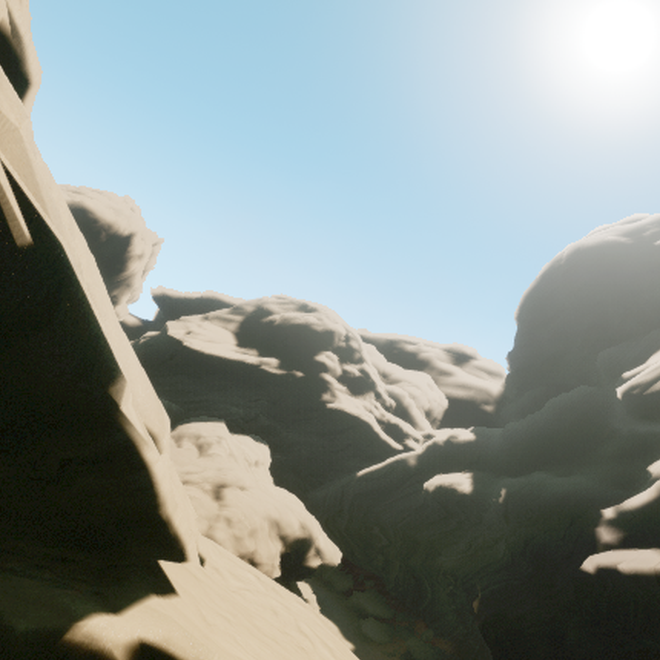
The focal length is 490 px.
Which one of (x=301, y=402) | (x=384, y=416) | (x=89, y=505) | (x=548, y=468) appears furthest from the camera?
(x=384, y=416)

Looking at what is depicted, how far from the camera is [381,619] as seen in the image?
4098cm

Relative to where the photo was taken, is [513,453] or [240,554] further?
[513,453]

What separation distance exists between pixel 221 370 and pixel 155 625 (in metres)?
43.7

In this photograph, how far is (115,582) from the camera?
673cm

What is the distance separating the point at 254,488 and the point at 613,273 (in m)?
54.4

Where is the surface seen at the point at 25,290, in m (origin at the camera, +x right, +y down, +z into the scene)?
(-2.73, -0.35, 4.46)

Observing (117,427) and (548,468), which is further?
(548,468)

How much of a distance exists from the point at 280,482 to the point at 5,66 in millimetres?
52520

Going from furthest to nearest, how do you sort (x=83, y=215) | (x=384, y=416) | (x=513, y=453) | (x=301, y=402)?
(x=83, y=215), (x=384, y=416), (x=301, y=402), (x=513, y=453)

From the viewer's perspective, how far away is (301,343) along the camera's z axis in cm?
5582

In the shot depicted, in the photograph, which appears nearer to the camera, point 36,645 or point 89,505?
point 36,645

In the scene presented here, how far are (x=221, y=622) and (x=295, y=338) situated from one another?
48.1 meters

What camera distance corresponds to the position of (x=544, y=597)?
27.7 metres

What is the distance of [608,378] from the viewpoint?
167ft

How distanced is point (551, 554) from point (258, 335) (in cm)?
3633

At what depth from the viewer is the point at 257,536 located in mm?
31118

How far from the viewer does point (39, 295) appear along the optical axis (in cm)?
451

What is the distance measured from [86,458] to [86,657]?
85.3 inches

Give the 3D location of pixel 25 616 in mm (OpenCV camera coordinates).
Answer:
(-3281, 3093, 5349)

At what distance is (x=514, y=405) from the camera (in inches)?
2573

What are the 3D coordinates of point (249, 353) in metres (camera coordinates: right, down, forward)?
(-8.21, 2.49, 50.47)

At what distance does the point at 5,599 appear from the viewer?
18.3 ft
